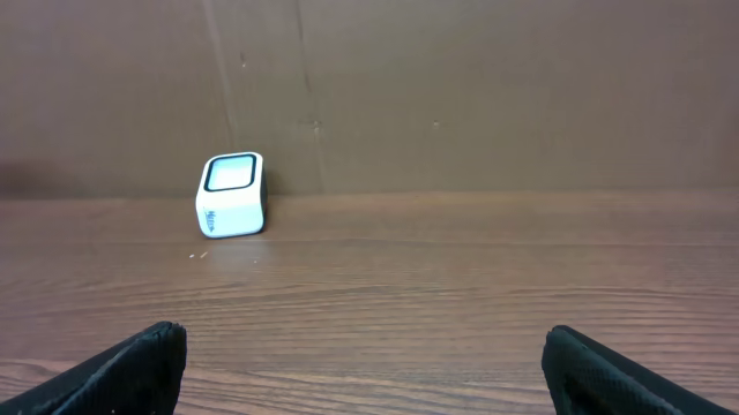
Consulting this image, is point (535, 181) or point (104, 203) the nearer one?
point (535, 181)

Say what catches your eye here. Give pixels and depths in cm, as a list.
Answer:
- scanner [232,193]: 51.8 cm
- brown cardboard wall [463,93]: 55.3 cm

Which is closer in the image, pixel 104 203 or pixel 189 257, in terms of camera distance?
pixel 189 257

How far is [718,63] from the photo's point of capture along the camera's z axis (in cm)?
49.2

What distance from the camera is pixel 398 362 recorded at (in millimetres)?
315

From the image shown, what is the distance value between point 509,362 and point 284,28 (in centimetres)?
51.6

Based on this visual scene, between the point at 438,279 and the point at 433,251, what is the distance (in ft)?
0.179

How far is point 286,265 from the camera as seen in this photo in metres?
0.460

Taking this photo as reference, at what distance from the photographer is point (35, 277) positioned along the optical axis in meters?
0.480

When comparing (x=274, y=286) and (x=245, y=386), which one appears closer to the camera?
(x=245, y=386)

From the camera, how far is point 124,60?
0.603m

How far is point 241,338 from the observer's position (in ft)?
1.161

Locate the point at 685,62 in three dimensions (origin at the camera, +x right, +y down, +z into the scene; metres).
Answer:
(0.427, -0.192, 0.497)

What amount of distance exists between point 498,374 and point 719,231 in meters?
0.382

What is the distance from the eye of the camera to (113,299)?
42.4 cm

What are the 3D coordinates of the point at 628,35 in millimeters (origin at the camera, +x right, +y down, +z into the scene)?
(349, -227, 492)

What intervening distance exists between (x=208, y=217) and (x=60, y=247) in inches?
9.43

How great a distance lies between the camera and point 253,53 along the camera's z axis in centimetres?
56.8
